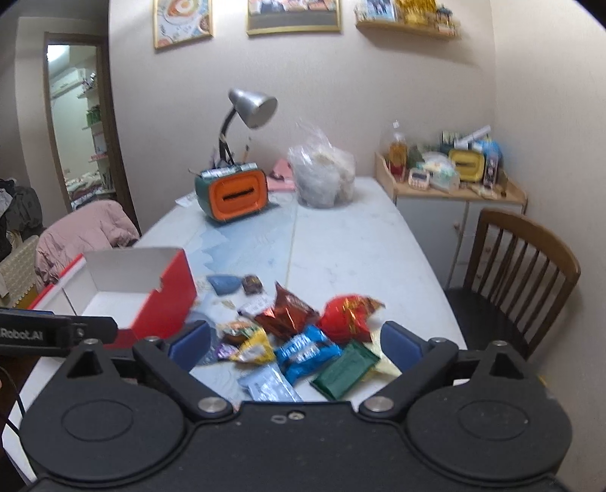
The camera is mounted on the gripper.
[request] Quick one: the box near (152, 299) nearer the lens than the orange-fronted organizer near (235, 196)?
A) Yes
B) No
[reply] A
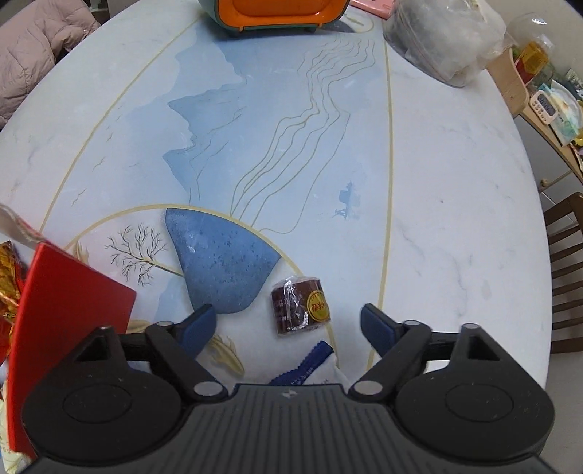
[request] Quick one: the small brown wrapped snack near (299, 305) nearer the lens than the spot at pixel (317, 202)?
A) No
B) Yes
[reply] B
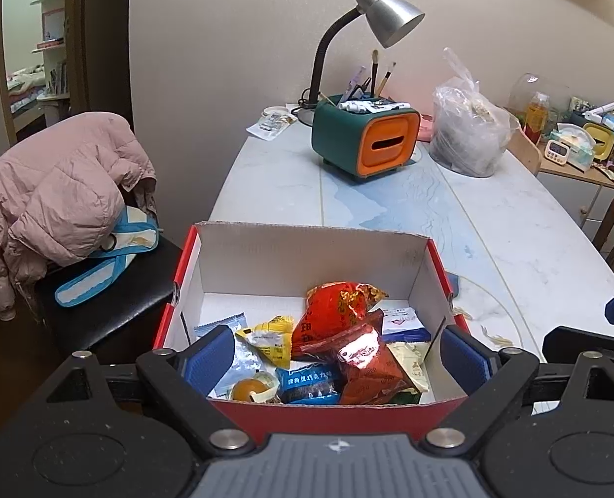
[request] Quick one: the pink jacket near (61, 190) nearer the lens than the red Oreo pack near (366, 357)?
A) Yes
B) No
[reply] B
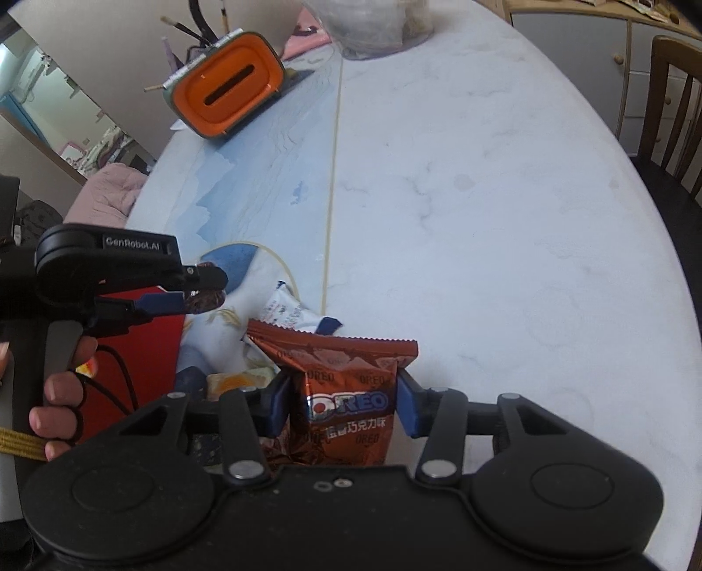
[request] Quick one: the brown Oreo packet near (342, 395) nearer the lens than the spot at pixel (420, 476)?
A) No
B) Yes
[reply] A
